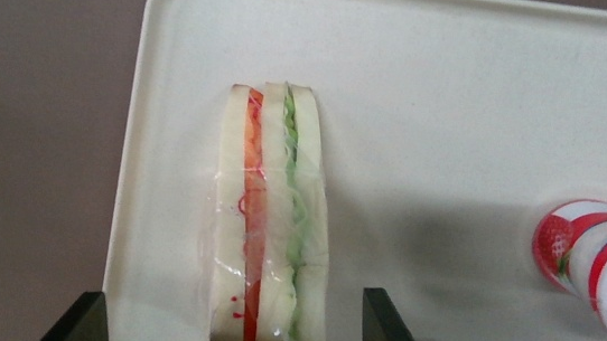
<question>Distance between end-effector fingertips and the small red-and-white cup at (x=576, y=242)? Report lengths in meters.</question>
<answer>That's about 0.154 meters.</answer>
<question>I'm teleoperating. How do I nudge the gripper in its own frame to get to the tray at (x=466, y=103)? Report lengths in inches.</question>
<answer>Move 4.7 inches right, 2.3 inches up and 3.0 inches forward.</answer>
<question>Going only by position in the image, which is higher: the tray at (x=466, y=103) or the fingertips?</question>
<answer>The tray at (x=466, y=103) is higher in the image.</answer>
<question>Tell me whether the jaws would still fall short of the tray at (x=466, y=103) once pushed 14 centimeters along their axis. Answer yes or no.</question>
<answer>No.</answer>
